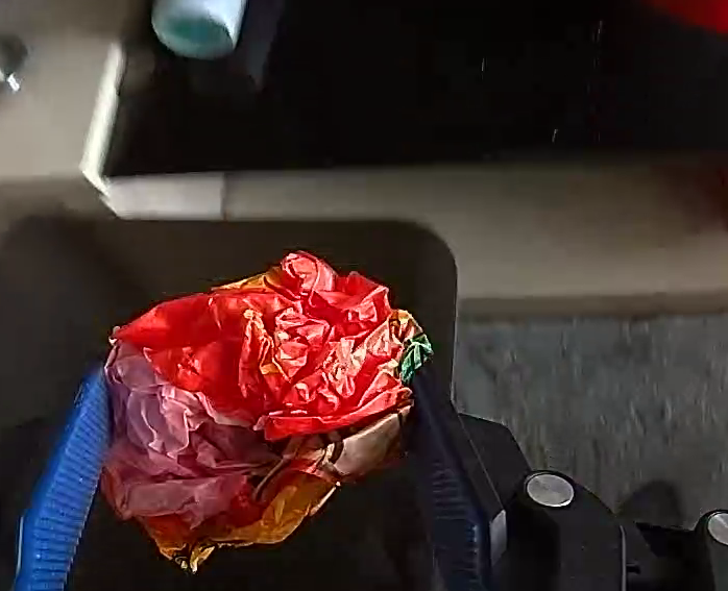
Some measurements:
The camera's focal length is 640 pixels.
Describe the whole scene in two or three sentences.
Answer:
A crumpled bundle of thin red, pink and orange material sits between two blue gripper fingers, above a dark surface. Behind it are a pale surface and a large black area, with a whitish cylindrical object near the top edge. A mottled grey surface is visible on the right.
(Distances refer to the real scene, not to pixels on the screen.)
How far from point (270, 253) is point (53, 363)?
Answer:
9.5 cm.
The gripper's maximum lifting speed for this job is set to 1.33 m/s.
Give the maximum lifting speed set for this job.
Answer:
The maximum lifting speed is 1.33 m/s.
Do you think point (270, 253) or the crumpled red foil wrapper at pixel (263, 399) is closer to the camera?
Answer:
The crumpled red foil wrapper at pixel (263, 399).
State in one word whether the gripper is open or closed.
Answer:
Open
